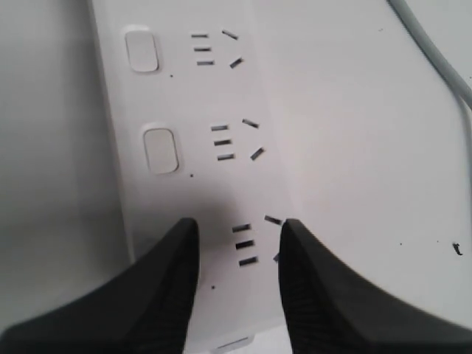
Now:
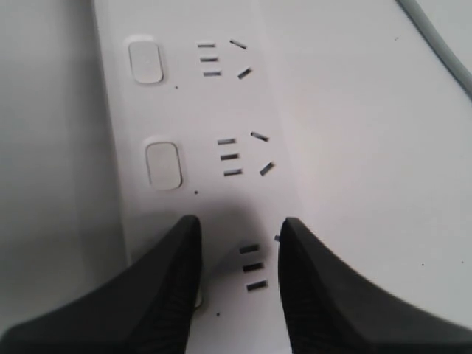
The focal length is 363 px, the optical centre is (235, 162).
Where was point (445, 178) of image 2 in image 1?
[394, 182]
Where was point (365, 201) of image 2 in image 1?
[324, 203]
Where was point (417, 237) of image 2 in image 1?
[369, 234]
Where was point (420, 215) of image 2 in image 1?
[372, 214]
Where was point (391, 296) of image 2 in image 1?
on the gripper
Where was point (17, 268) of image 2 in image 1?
[17, 268]
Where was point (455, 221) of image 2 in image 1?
[402, 219]
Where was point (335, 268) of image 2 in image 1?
on the gripper
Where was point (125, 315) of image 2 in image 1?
on the gripper
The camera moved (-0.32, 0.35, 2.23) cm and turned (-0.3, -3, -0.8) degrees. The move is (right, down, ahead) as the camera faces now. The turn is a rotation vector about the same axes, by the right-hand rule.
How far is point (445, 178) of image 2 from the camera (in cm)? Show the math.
Same point in image 1: (394, 182)
Lens distortion: small
Without the rotation = (394, 182) rotated by (0.3, 3, 0.8) degrees = (417, 183)
Shift in x = 417 − 445 = -28 px
Pixels from centre = 417 − 235 = 182 px
Depth = (focal length × move right − pixels from centre × move ahead) / shift = (363 × (-0.32) − 182 × 2.23) / (-28) = (-116.16 − 405.86) / (-28) = -522.02 / (-28) = 18.6 cm
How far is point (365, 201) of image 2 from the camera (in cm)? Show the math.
Same point in image 1: (324, 203)
Lens distortion: small
Without the rotation = (324, 203) rotated by (0.3, 3, 0.8) degrees = (344, 203)
Shift in x = 344 − 365 = -21 px
Pixels from centre = 344 − 235 = 109 px
Depth = (focal length × move right − pixels from centre × move ahead) / shift = (363 × (-0.32) − 109 × 2.23) / (-21) = (-116.16 − 243.07) / (-21) = -359.23 / (-21) = 17.1 cm
